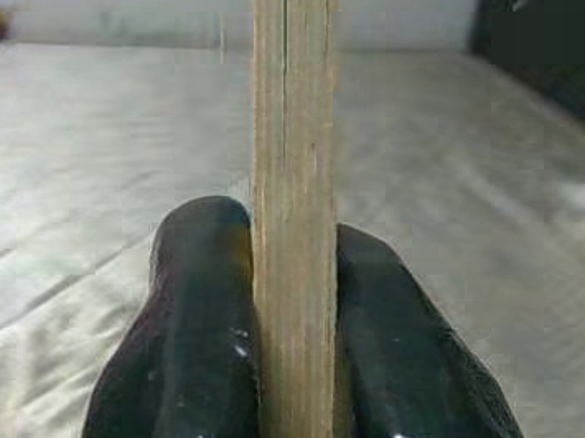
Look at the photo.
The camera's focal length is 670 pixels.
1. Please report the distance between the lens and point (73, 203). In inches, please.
about 33.1 in
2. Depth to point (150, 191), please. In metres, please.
about 0.890 m
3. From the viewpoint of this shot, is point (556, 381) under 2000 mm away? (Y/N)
Y
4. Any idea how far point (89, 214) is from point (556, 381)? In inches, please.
about 21.9 in
